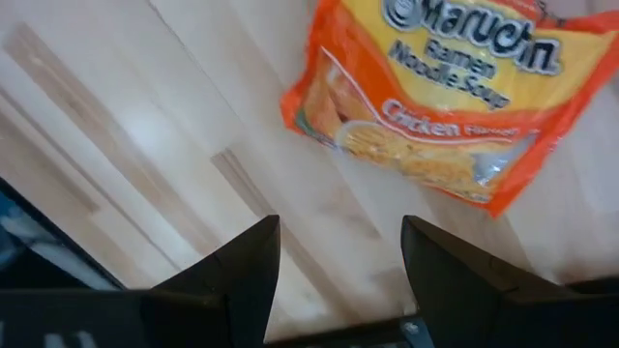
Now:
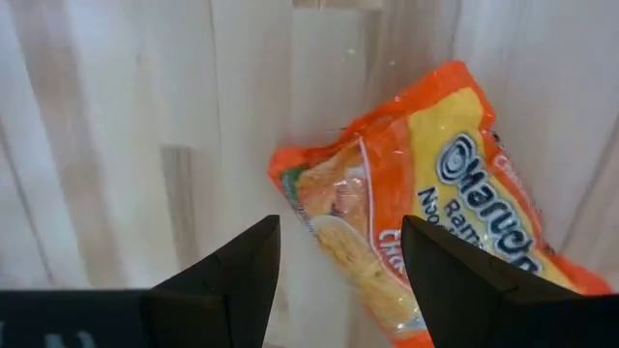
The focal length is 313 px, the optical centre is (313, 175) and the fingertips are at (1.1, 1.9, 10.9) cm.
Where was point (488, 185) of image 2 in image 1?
[452, 6]
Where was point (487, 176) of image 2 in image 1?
out of view
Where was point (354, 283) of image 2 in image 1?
[403, 170]
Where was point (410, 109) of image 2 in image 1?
out of view
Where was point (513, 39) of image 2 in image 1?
out of view
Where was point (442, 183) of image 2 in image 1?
[404, 32]
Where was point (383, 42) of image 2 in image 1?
out of view
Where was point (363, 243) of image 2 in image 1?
[377, 127]
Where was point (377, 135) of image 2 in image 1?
[330, 34]
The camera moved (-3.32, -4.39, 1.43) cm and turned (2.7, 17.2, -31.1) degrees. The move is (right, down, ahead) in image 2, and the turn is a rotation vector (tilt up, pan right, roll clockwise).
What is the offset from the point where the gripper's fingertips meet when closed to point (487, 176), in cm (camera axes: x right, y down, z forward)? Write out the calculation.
In image 1: out of view, so can't triangulate
Depth by eye ≈ 13.5 cm
Right of the camera = (x − centre x) × depth / focal length = (487 − 313) × 13.5 / 313 = 7.5 cm
Down from the camera = (y − centre y) × depth / focal length = (176 − 175) × 13.5 / 313 = 0.0 cm
From the fingertips = (right, down, depth) − fingertips = (7.5, 0.0, 13.5) − (1.1, 1.9, 10.9) = (6.4, -1.9, 2.6) cm
Between the fingers? no
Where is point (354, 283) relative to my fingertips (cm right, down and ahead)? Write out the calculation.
In image 1: (403, 170)
Lens distortion: small
Corrected for the turn = (403, 170) rotated by (-2.7, -17.2, 31.1) degrees = (297, 205)
Parallax in y = 205 − 283 = -78 px
Pixels from centre = 205 − 175 = 30 px
Depth = (focal length × move down − pixels from centre × move ahead) / parallax = (313 × (-4.39) − 30 × 1.43) / (-78) = (-1374.07 − 42.9) / (-78) = -1416.97 / (-78) = 18.2 cm
Right of the camera = (x − centre x) × depth / focal length = (354 − 313) × 18.2 / 313 = 2.4 cm
Down from the camera = (y − centre y) × depth / focal length = (283 − 175) × 18.2 / 313 = 6.3 cm
From the fingertips = (right, down, depth) − fingertips = (2.4, 6.3, 18.2) − (1.1, 1.9, 10.9) = (1.3, 4.4, 7.3) cm
Between the fingers? no
